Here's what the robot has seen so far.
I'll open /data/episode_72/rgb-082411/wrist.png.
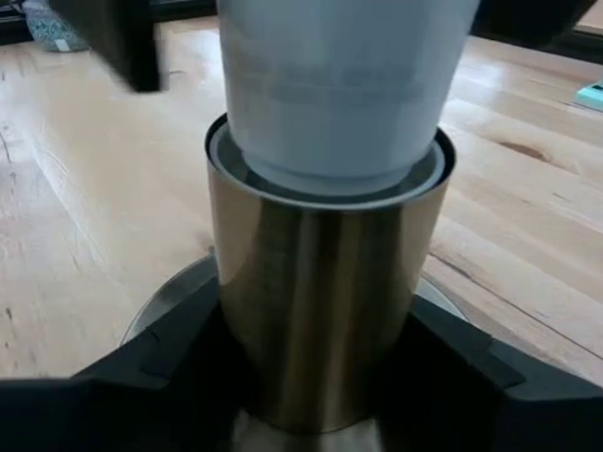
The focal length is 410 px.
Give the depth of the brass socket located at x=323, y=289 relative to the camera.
6.4 cm

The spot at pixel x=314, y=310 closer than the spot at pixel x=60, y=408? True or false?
false

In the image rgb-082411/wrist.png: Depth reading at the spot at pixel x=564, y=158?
23.6 cm

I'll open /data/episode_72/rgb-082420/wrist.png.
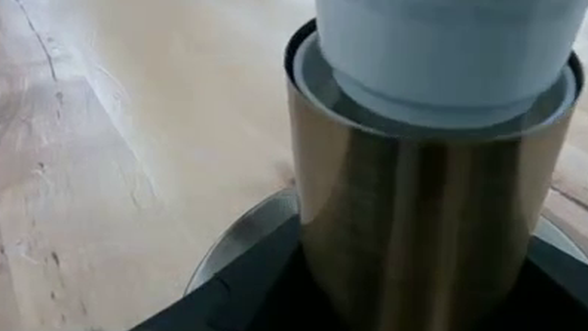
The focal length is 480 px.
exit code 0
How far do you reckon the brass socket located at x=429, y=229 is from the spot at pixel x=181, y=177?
12.4 cm

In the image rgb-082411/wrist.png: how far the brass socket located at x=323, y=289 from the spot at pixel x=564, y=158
22.9 cm

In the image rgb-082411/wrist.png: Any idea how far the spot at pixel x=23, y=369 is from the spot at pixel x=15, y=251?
5.9 cm

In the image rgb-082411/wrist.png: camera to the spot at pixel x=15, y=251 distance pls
15.3 cm

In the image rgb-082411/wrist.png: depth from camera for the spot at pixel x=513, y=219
18.8 cm

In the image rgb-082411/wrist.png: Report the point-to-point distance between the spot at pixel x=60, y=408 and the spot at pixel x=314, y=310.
4.1 cm

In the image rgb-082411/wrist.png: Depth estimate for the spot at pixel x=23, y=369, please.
11.5 cm

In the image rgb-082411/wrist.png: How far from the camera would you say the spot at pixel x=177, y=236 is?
16.6 cm

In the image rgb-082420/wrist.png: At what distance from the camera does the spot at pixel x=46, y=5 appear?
30.4 cm

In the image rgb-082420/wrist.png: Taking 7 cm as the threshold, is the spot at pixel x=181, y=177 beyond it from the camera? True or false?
true

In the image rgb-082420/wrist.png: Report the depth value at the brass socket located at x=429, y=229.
6.3 cm

